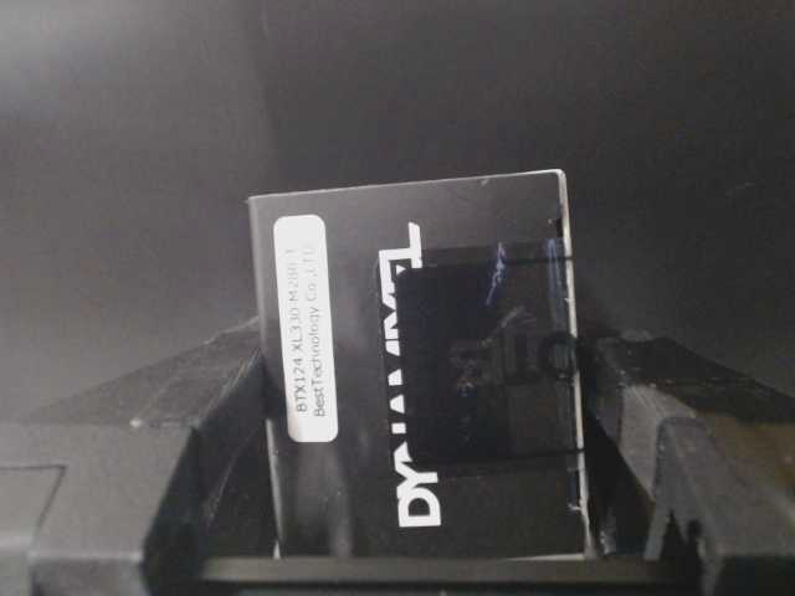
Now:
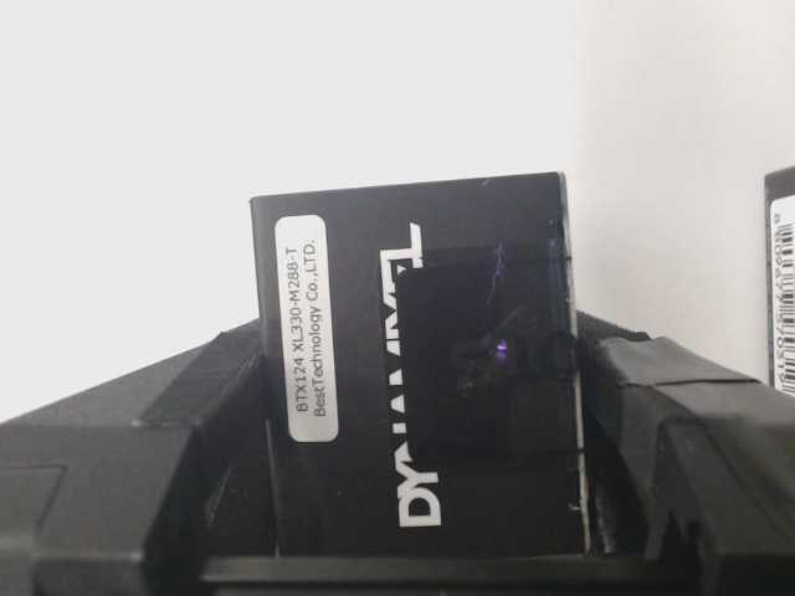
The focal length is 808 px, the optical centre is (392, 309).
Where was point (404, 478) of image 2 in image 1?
moved
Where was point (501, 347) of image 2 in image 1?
moved
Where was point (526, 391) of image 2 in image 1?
moved
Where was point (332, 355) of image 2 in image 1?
moved
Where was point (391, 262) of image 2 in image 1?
moved
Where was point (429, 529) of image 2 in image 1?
moved
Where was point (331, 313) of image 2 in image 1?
moved
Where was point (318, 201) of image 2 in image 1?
moved
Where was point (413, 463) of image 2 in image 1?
moved
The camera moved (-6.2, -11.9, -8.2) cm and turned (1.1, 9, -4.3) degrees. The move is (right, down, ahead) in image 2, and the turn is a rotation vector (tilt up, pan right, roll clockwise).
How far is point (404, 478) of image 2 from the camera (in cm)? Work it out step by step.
Match in image 1: it moved, so can't triangulate
Depth by eye ~ 12.6 cm
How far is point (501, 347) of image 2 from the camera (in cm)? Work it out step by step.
Match in image 1: it moved, so can't triangulate
Depth by eye ~ 12.4 cm
